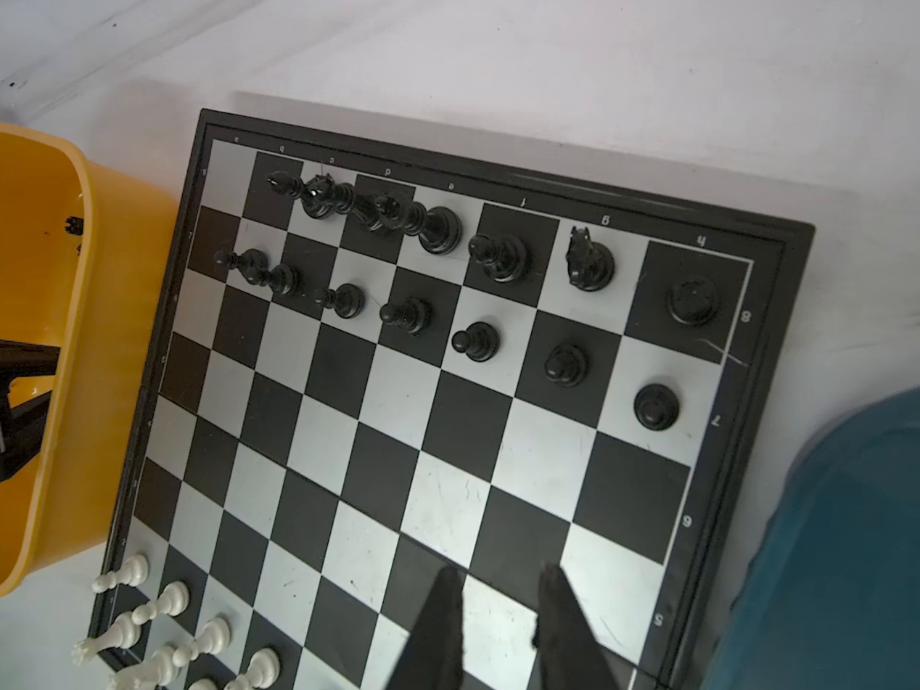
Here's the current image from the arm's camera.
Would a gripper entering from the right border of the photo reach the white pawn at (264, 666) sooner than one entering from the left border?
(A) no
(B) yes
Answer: (A) no
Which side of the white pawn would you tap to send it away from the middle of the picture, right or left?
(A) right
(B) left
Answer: (A) right
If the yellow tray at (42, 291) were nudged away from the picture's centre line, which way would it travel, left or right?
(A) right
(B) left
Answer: (B) left
